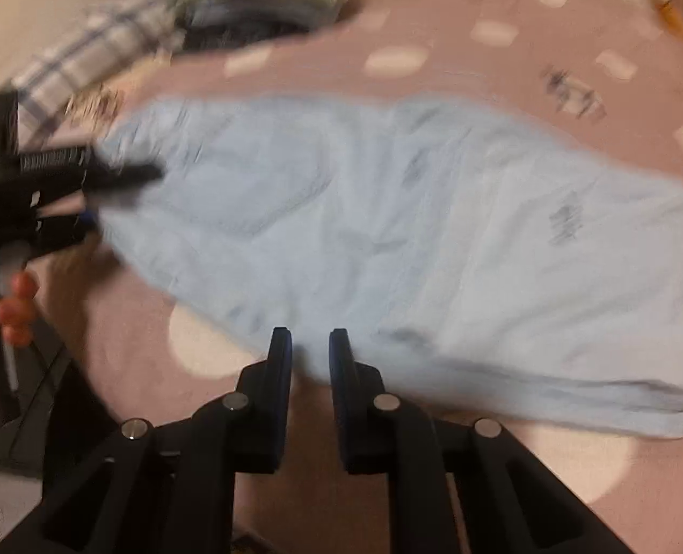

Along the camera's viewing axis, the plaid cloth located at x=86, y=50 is 390 mm out.
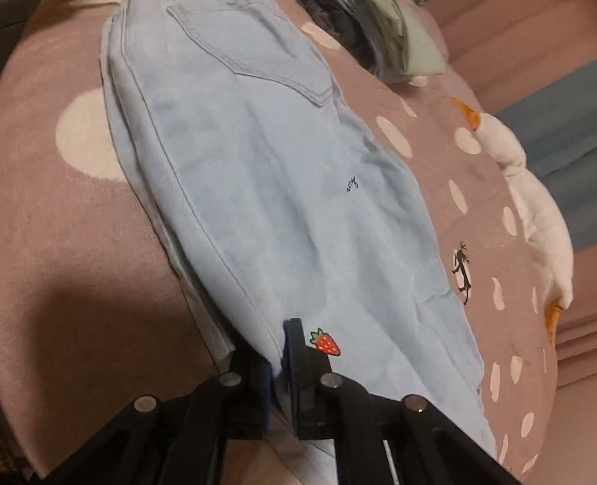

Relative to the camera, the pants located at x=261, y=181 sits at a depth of 123 mm.
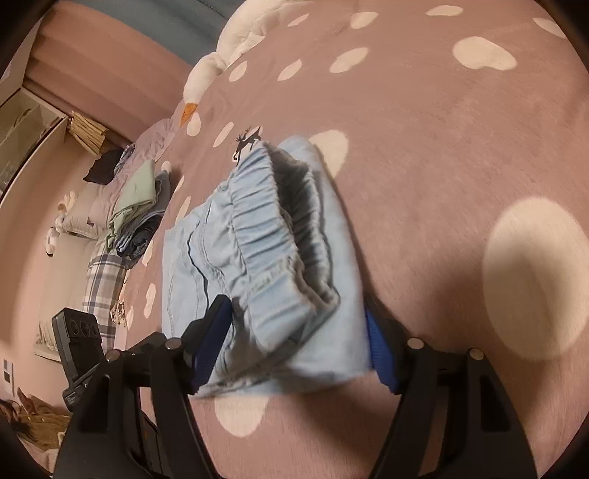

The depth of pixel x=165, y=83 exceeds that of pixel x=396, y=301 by 917 mm.
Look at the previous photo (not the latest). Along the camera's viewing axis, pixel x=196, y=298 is 98 mm out.
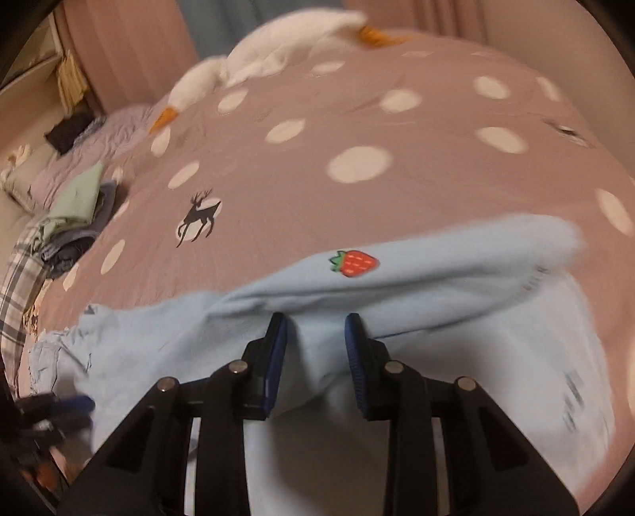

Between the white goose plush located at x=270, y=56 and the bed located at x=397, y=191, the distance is 566 mm.
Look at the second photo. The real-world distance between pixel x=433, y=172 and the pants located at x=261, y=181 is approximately 327 mm.
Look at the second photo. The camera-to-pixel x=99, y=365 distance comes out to 68 mm.
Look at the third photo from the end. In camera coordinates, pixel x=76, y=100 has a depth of 91 mm.
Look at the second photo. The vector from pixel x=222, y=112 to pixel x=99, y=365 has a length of 122 mm.
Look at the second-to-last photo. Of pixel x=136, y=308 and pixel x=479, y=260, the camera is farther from pixel x=136, y=308.
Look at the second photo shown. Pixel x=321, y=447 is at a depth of 96 mm.
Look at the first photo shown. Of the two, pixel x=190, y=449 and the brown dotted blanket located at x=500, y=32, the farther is the brown dotted blanket located at x=500, y=32.
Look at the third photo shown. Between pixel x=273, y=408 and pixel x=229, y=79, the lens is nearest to pixel x=273, y=408.
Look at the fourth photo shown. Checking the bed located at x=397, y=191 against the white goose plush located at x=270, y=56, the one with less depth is the bed.
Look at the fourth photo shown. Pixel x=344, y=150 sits 261 mm from the camera.
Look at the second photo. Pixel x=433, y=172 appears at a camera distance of 357 mm.
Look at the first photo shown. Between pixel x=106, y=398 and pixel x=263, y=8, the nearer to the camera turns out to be pixel x=106, y=398.
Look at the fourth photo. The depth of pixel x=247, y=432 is 102 mm.
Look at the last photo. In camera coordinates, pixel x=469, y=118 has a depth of 246 mm.
